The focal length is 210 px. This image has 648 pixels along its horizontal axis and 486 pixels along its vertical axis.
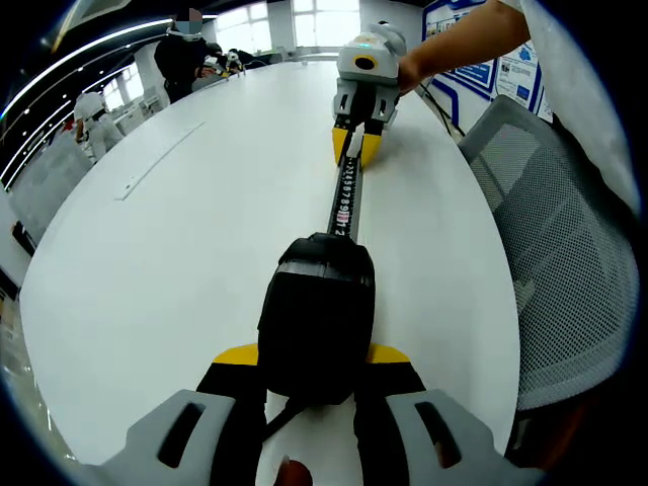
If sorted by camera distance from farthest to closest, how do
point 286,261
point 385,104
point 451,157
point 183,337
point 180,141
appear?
point 180,141, point 451,157, point 385,104, point 183,337, point 286,261

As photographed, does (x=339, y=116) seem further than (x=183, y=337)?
Yes

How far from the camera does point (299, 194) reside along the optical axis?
0.231 metres

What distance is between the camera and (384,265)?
17.6 cm

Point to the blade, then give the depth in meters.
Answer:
(345, 193), 0.219 meters

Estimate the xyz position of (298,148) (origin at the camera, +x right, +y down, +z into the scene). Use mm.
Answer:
(-33, -146, 295)

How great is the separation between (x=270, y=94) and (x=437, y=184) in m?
0.568

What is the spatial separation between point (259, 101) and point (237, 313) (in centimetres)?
56.9

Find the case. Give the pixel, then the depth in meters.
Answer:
[315,313], 0.070 meters

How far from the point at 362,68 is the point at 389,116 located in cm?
7.2

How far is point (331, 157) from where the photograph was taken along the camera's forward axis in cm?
27.7

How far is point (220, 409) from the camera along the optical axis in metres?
0.050

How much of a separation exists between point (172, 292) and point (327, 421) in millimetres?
170

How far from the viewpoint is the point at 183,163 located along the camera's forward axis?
0.301 m

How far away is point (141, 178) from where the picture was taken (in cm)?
29.3

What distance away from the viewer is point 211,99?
0.604 m

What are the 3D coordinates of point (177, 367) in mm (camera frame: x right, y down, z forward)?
(-114, 97, 123)

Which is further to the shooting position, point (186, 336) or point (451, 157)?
point (451, 157)

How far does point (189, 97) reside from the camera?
0.753m
